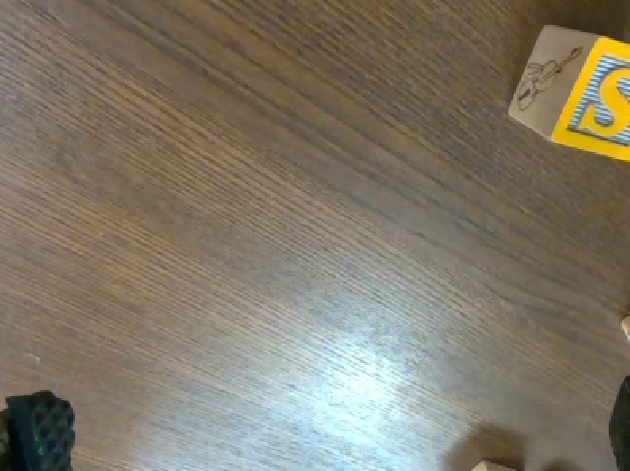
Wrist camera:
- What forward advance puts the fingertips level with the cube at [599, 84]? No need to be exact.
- 8 centimeters
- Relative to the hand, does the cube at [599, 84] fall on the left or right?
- right
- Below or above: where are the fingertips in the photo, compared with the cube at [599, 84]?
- below
